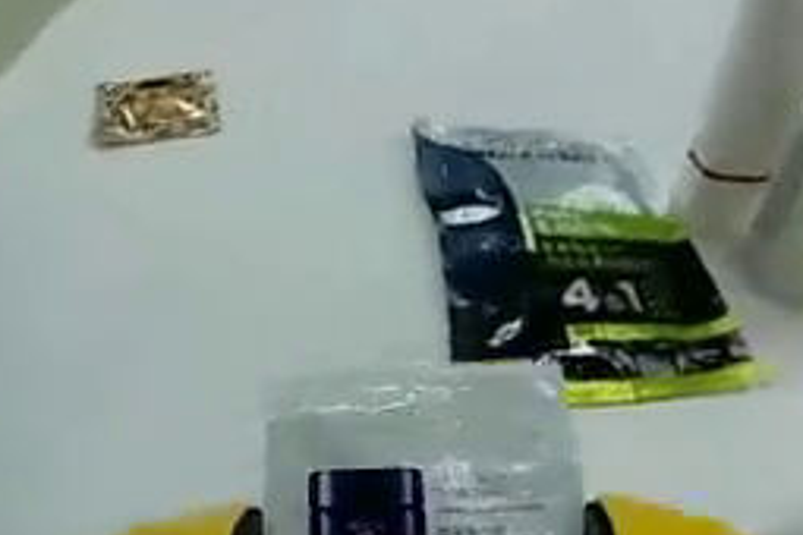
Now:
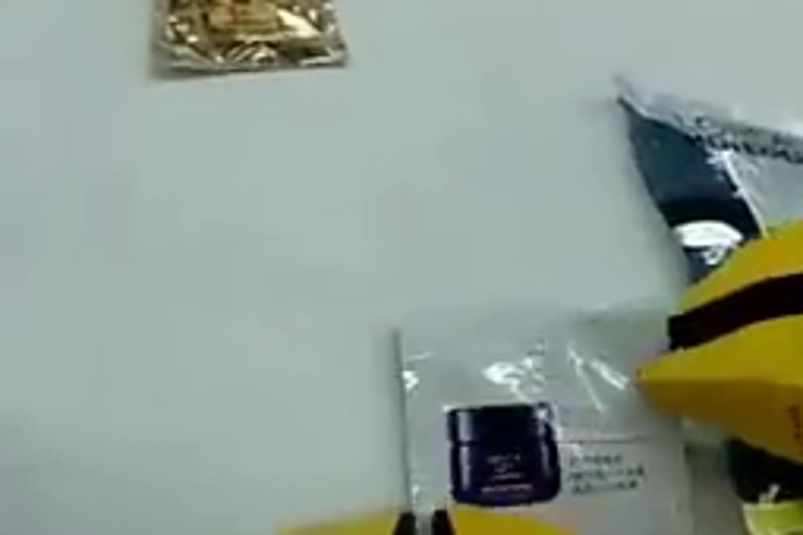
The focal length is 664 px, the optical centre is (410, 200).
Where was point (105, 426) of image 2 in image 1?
[48, 331]
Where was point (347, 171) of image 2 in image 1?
[209, 194]
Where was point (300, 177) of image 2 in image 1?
[179, 199]
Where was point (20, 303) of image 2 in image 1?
[5, 274]
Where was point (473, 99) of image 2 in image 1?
[305, 145]
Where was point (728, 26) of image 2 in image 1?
[549, 72]
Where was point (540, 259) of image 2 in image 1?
[329, 236]
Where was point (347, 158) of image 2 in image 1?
[210, 187]
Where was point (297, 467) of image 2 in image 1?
[153, 348]
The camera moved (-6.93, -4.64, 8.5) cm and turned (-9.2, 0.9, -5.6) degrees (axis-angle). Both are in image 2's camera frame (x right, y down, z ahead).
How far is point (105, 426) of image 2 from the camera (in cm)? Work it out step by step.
In image 1: (48, 331)
Lens distortion: too large to triangulate
Depth ~ 12.0 cm
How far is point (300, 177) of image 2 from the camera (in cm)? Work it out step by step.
In image 1: (179, 199)
Lens distortion: too large to triangulate
Depth ~ 17.5 cm
